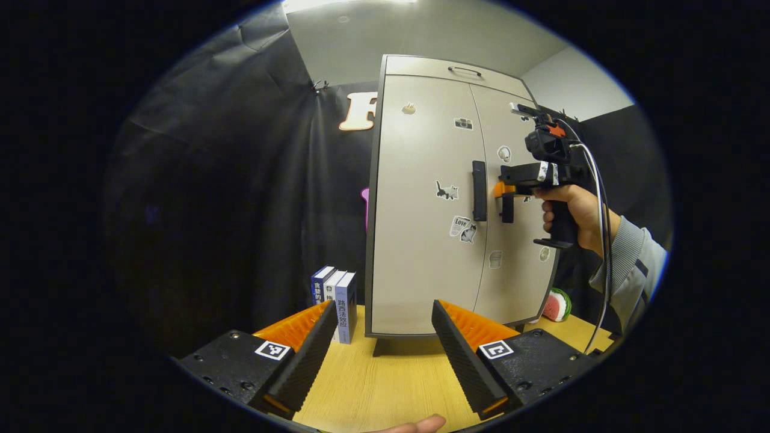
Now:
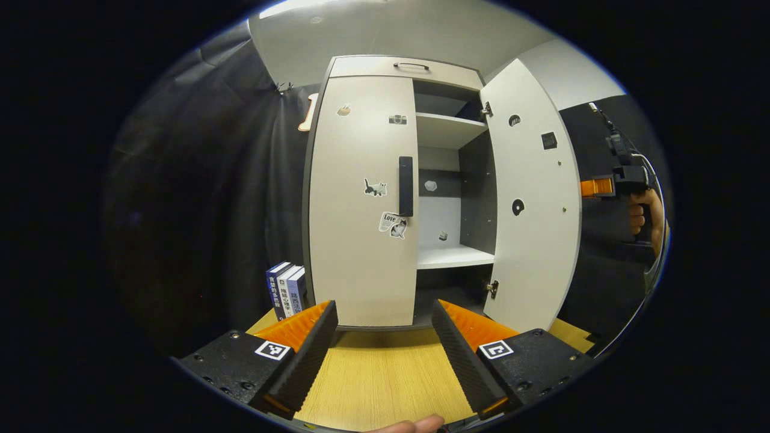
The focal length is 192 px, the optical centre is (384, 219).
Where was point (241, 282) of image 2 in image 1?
[273, 285]
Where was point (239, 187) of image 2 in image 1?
[277, 185]
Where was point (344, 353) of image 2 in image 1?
[391, 362]
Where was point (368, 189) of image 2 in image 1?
[440, 191]
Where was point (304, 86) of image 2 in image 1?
[340, 85]
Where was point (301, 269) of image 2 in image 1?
[346, 274]
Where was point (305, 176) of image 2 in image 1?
[372, 174]
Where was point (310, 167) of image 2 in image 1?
[377, 165]
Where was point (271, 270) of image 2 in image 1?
[315, 276]
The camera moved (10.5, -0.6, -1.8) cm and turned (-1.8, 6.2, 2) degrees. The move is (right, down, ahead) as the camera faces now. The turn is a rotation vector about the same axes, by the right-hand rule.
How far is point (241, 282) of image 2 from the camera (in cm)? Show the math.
Same point in image 1: (273, 285)
Lens distortion: too large to triangulate
Depth by eye ~ 58.2 cm
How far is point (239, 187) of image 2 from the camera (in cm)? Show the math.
Same point in image 1: (277, 185)
Lens distortion: too large to triangulate
Depth by eye ~ 60.4 cm
